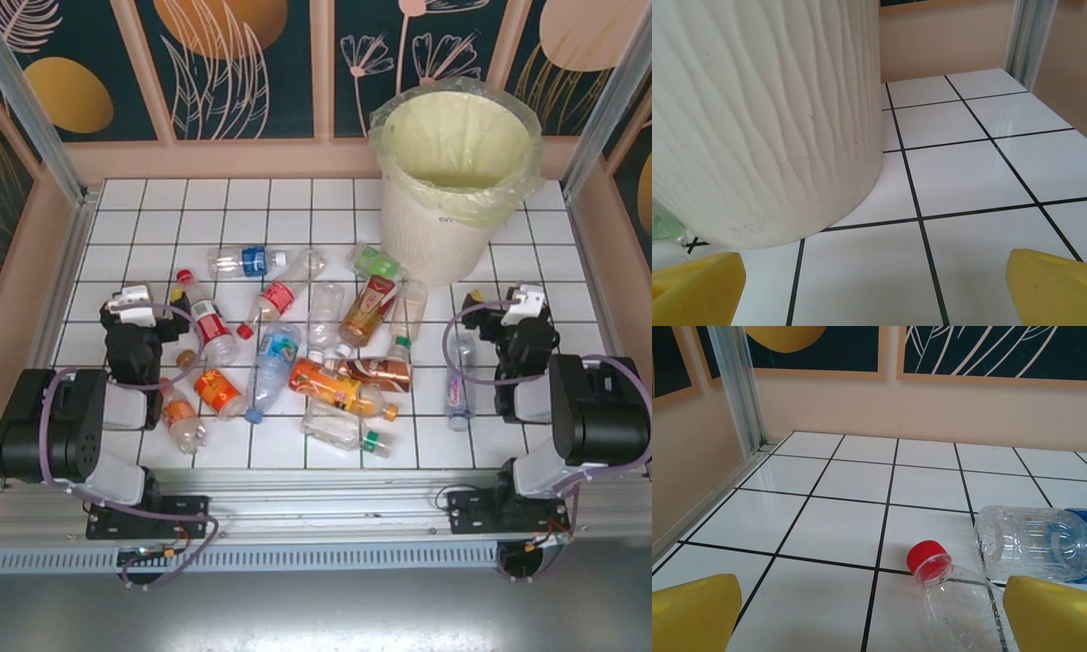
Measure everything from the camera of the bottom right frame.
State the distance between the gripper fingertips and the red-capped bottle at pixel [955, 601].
156 mm
